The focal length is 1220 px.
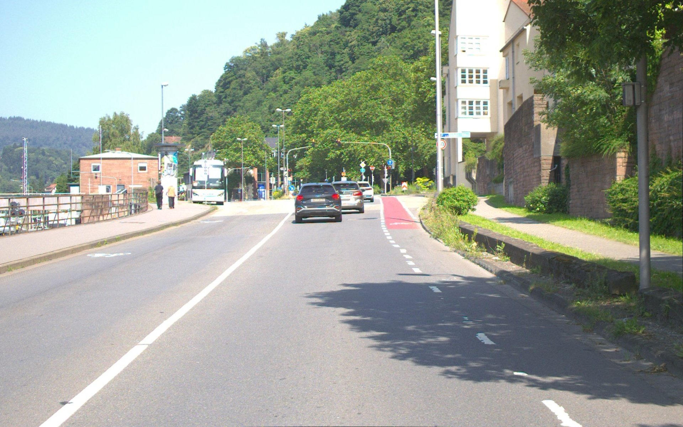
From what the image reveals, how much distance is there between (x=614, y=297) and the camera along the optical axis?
14403 millimetres

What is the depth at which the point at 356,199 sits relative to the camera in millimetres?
56078

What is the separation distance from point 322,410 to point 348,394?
2.15 feet

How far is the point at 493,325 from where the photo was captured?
1306 cm

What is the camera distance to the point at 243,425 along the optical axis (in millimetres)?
7816

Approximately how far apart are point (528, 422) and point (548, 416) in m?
0.29

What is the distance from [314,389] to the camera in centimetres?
908

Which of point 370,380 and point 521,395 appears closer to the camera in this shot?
point 521,395

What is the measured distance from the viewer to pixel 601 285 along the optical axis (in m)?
15.3

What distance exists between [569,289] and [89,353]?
7.32m

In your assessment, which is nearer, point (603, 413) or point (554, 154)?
point (603, 413)

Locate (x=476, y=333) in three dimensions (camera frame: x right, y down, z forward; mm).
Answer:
(1387, 1251, 12297)

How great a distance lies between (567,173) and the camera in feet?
144

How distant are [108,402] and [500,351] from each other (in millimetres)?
3947

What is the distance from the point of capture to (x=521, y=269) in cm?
1992

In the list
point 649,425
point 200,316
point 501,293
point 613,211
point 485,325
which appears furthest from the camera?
point 613,211

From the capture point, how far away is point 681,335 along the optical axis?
11144 mm

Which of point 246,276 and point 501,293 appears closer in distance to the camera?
point 501,293

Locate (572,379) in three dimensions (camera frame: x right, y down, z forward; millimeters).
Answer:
(1821, 1324, 9531)

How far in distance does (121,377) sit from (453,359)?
2.86 m

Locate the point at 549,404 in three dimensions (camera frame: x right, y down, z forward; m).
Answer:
(1.46, 1.34, 8.45)

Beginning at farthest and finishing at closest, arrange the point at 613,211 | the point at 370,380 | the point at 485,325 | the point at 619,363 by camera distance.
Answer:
the point at 613,211
the point at 485,325
the point at 619,363
the point at 370,380

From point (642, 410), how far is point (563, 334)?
4.08 meters
